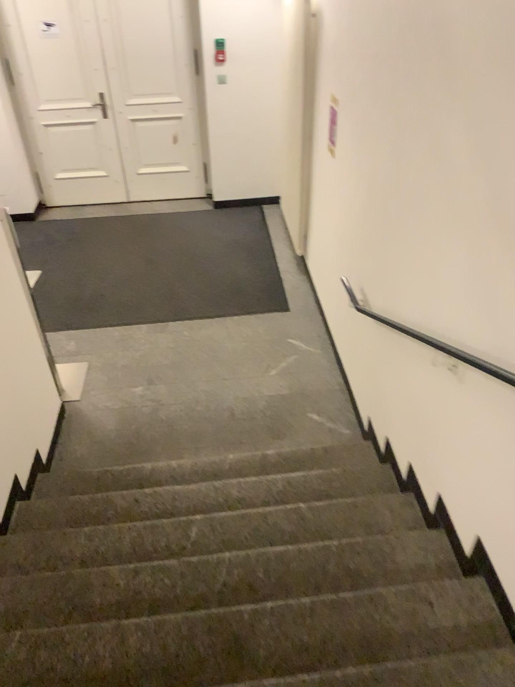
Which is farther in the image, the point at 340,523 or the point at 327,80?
the point at 327,80

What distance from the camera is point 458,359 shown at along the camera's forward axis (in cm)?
198

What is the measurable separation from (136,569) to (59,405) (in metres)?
1.78

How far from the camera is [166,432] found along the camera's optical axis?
356 centimetres

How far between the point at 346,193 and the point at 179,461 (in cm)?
182

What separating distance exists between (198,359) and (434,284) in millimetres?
2303

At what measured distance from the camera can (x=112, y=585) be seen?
220 cm

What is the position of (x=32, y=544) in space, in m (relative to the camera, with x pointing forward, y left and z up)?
(2.52, 0.99, -0.93)

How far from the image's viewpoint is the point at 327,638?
1.82 metres

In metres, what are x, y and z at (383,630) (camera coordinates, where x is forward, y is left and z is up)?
(1.83, -0.41, -0.95)

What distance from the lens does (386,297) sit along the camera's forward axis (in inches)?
110

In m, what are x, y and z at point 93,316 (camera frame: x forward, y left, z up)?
(4.56, 1.30, 0.16)

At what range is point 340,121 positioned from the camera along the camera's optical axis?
321 cm

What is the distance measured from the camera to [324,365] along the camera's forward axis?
161 inches

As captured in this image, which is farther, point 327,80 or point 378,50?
point 327,80

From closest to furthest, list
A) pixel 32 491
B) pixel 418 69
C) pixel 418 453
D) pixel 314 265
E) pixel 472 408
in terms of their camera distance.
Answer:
pixel 472 408 → pixel 418 69 → pixel 418 453 → pixel 32 491 → pixel 314 265

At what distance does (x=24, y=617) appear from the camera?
6.65 ft

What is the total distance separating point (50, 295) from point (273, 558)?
3338 millimetres

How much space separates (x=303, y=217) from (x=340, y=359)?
62.4 inches

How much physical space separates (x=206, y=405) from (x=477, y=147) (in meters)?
2.49

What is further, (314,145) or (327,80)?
(314,145)

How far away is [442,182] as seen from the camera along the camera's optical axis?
2.05 m

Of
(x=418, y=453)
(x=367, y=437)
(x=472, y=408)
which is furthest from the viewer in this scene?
(x=367, y=437)
